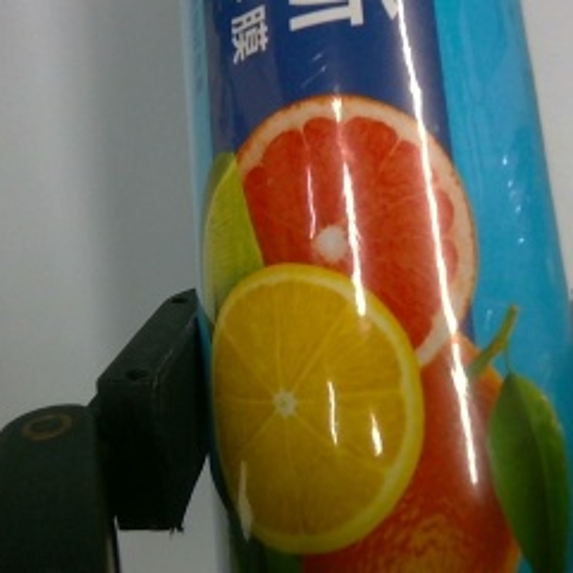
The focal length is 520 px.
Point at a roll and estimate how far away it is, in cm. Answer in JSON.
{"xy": [368, 299], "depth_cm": 6.7}
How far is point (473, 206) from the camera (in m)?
0.070
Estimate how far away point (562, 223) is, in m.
0.266
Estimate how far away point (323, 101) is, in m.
0.071
